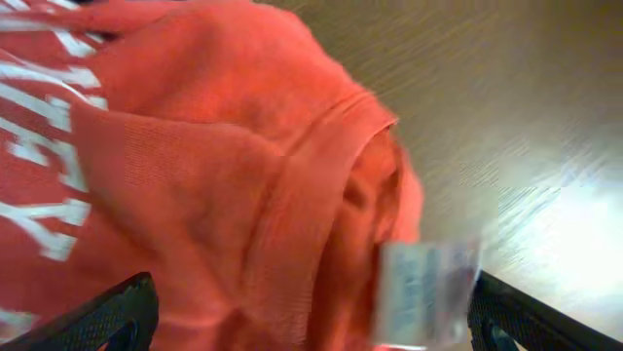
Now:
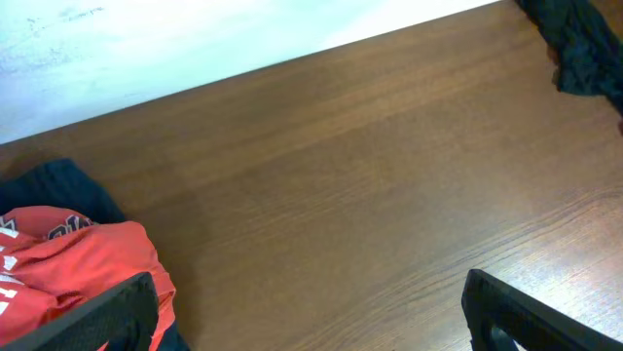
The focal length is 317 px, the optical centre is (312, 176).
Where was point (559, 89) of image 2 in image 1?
out of view
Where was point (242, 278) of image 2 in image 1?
[431, 120]
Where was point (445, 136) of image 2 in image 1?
out of view
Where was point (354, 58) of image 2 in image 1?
out of view
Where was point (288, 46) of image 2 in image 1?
out of view
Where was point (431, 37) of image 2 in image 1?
out of view
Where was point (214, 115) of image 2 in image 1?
out of view
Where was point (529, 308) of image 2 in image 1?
on the gripper
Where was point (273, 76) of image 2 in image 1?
out of view
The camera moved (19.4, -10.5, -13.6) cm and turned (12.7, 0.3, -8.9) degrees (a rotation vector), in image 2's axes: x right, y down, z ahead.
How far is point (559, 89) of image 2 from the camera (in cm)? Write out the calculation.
In image 1: out of view, so can't triangulate
Depth ≈ 58.5 cm
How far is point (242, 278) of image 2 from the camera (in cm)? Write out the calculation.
In image 1: (431, 120)
Lens distortion: small
Without the rotation = (431, 120) rotated by (-12.7, -0.3, 8.9) degrees = (430, 209)
Parallax in x = 430 - 242 = 188 px
Pixels from centre = 430 - 312 = 118 px
Depth = (focal length × move right - pixels from centre × move ahead) / parallax = (317 × 19.4 - 118 × (-13.6)) / 188 = (6149.8 - (-1604.8)) / 188 = 7754.6 / 188 = 41.2 cm
